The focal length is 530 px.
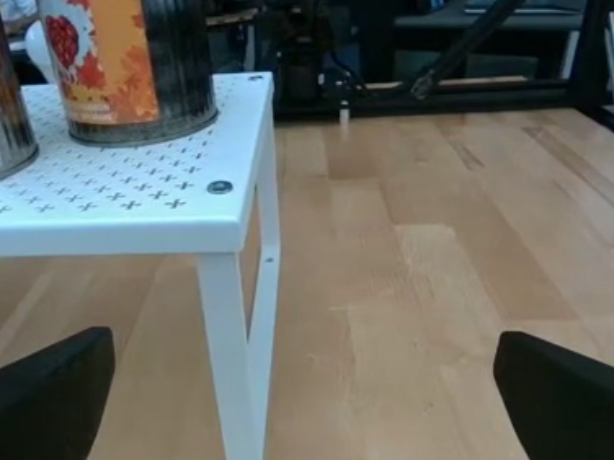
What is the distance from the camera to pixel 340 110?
713 mm

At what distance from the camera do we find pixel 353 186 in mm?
529

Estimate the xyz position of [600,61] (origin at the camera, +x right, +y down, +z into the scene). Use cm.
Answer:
(36.3, -21.0, 70.8)

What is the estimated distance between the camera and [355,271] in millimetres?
395

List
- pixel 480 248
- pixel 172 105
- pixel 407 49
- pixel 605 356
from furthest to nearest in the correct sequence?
pixel 407 49, pixel 480 248, pixel 605 356, pixel 172 105

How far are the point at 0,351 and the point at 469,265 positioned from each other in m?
0.330

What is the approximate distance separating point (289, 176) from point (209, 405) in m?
0.315

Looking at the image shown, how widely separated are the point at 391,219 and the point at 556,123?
1.106ft

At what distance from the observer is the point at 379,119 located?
0.712 m

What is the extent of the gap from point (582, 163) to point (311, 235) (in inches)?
12.09

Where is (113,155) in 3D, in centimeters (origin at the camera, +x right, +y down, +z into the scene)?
(-8.6, -3.3, 23.0)

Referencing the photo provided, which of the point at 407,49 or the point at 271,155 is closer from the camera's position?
the point at 271,155

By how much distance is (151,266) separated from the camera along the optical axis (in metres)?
0.403

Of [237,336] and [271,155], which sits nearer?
[237,336]

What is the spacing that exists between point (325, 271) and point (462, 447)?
0.168 m

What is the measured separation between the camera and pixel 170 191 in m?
0.193

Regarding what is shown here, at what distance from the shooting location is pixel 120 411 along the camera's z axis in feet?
0.896

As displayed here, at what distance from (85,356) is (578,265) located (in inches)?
15.34

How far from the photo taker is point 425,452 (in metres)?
0.254

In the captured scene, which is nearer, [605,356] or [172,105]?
[172,105]

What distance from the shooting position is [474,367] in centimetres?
30.6

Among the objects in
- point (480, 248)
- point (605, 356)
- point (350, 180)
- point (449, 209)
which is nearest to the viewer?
point (605, 356)

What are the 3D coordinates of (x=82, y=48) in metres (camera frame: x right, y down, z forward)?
(-0.094, -0.077, 0.217)
